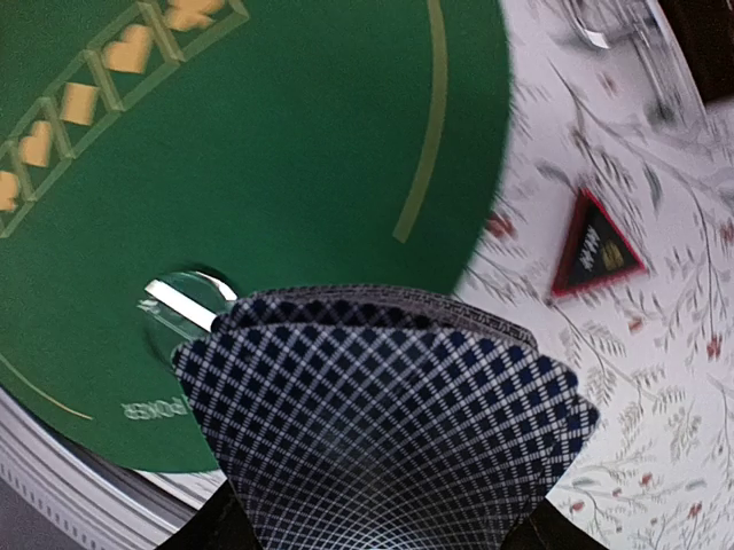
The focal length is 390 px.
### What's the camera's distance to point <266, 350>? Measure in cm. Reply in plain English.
Maybe 5.2 cm.

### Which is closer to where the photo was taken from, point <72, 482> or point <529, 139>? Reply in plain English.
I'd say point <529, 139>.

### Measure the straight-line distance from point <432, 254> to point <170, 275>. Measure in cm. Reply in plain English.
Roughly 13.2 cm.

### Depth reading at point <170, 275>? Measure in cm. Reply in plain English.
It's roughly 18.4 cm from the lens.

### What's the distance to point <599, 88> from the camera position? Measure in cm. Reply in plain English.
Estimated at 16.1 cm.

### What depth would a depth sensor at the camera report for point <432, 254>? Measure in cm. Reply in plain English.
I'd say 17.9 cm.

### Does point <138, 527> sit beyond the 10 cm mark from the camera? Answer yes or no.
yes

